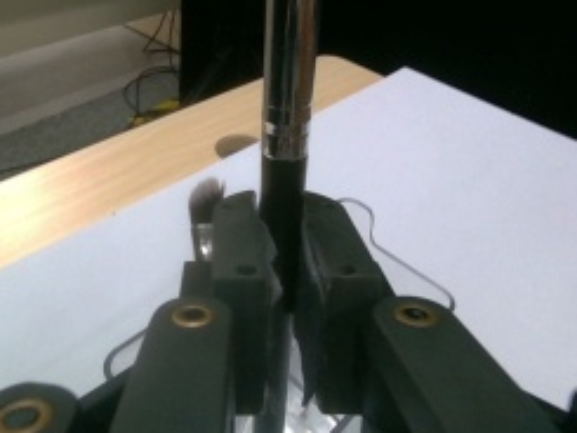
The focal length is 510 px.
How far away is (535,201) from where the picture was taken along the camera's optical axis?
431mm

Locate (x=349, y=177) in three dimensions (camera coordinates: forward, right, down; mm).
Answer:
(412, 47, -31)

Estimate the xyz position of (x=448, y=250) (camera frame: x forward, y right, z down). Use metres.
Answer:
(0.368, 0.109, 0.023)

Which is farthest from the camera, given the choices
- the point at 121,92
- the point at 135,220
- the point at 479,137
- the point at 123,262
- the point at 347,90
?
the point at 121,92

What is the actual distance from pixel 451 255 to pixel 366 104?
0.202m

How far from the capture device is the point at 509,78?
926 mm

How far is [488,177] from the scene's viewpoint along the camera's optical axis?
1.470 feet

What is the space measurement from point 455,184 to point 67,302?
311mm

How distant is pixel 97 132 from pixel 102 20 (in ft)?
1.144

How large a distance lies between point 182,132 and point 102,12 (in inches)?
49.74

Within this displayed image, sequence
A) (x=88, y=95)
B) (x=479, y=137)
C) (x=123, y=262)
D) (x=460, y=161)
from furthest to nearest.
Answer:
(x=88, y=95), (x=479, y=137), (x=460, y=161), (x=123, y=262)

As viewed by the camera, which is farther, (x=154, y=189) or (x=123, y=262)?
(x=154, y=189)

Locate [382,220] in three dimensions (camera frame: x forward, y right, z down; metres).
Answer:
(0.380, 0.067, 0.002)

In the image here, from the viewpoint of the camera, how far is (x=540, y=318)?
1.098ft

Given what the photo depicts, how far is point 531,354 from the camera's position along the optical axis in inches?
12.26

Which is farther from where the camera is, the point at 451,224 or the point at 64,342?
the point at 451,224

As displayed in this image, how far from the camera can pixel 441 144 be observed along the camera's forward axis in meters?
0.476

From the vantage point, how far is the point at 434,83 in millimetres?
572

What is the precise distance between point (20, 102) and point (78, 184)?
1395 mm

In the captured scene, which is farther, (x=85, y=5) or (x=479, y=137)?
(x=85, y=5)

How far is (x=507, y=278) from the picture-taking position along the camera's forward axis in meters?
0.357

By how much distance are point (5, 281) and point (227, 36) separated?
121.1cm

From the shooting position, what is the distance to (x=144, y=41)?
1973 millimetres
